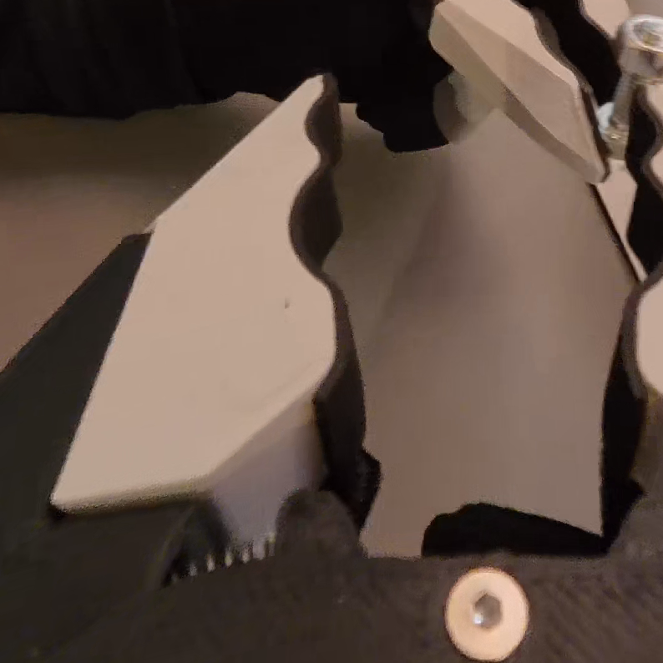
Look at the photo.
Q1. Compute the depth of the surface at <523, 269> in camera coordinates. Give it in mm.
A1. 289 millimetres.

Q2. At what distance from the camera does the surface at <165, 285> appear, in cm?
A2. 9.1 centimetres.

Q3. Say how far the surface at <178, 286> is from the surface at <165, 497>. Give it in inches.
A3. 1.1 inches.

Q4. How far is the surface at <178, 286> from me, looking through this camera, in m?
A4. 0.090 metres.

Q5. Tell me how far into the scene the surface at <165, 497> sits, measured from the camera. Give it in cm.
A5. 7.2 centimetres.

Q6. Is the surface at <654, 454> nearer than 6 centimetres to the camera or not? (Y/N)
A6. N.

